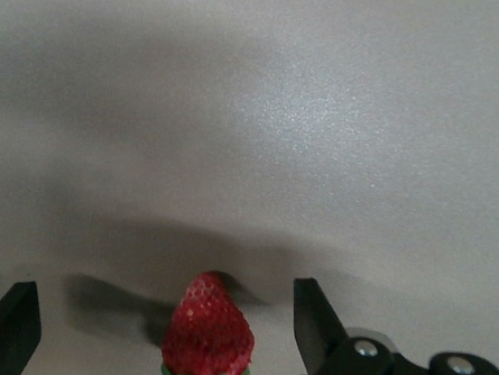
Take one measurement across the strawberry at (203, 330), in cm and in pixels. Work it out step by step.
Real span ≈ 2.8 cm
Edge pixels: (171, 321), (252, 345)
Span in the image = sqrt((252 - 171)^2 + (345 - 321)^2) = 84 px
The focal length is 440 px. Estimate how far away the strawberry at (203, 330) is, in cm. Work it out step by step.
Distance = focal length * real span / span in the image = 440 * 2.8 / 84 = 14.7 cm
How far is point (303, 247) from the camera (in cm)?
15.9
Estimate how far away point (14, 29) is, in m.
0.148
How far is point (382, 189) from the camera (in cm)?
15.8
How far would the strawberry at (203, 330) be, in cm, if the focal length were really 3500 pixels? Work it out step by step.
Distance = focal length * real span / span in the image = 3500 * 2.8 / 84 = 116.7 cm
